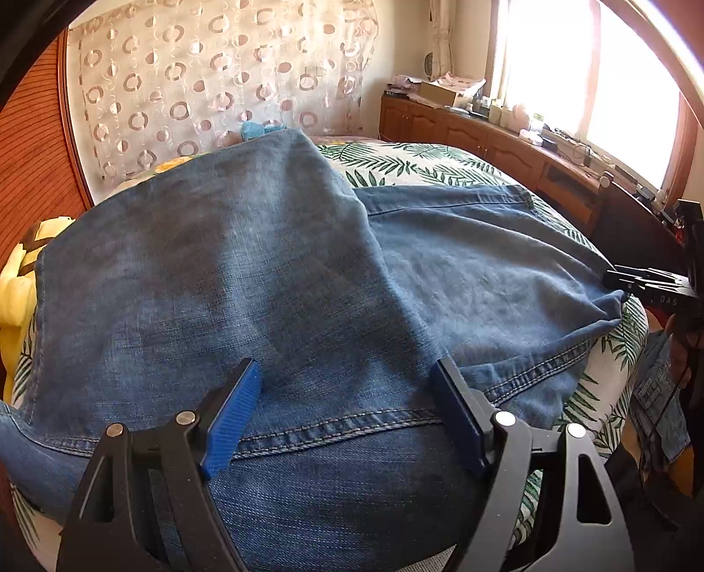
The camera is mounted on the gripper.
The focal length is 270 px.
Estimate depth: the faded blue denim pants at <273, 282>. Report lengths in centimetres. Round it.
The faded blue denim pants at <273, 282> sits about 13 cm away.
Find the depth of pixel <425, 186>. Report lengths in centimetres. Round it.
Somewhere near 26 cm.
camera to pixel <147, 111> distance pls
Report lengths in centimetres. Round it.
Estimated at 112 cm.
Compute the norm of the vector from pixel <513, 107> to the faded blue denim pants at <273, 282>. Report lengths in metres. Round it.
Somewhere around 1.78 m.
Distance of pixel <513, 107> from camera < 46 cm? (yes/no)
No.
